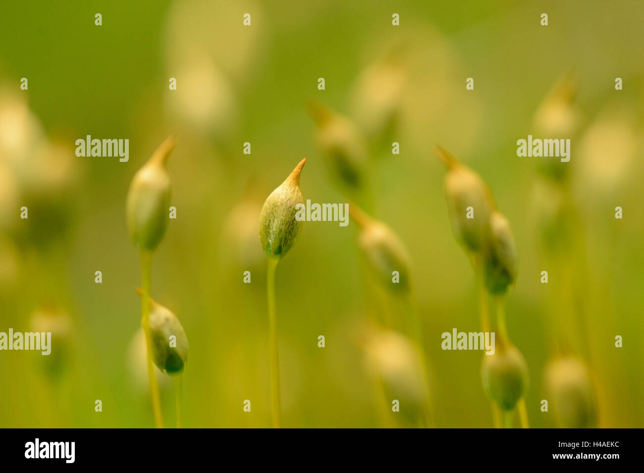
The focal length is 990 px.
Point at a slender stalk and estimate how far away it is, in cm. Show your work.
Position in the image: (146, 330)
Opposite edges: (142, 250), (158, 428)
Apparent size = √((158 - 142)² + (428 - 250)²) = 179 px
Actual size ≈ 1.1 cm
Distance = focal length × actual size / apparent size = 990 × 1.1 / 179 = 6.1 cm
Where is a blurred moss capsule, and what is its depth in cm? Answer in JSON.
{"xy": [150, 199], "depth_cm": 5.8}
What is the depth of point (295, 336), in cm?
8.7
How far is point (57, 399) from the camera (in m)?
0.072
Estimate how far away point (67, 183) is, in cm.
6.6
